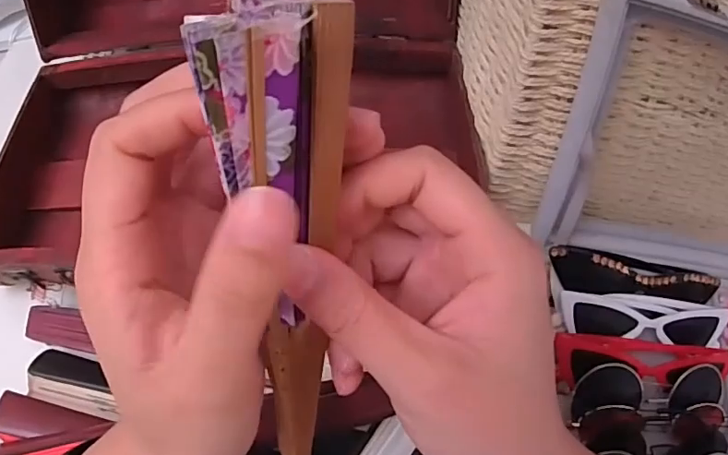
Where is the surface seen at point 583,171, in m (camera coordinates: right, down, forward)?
(0.139, -0.038, 0.337)

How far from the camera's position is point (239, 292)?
0.124m

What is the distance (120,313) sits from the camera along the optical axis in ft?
0.437

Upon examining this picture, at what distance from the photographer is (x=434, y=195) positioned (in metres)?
0.166

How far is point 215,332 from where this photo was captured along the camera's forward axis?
0.125m

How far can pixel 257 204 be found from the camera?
12.1 cm

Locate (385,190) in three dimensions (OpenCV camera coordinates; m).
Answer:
(0.006, -0.011, 0.168)

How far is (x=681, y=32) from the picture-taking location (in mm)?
276

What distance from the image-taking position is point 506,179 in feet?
1.302

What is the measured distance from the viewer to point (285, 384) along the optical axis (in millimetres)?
199

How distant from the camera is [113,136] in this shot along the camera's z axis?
131mm

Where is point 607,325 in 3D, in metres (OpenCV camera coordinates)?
(0.174, 0.062, 0.371)
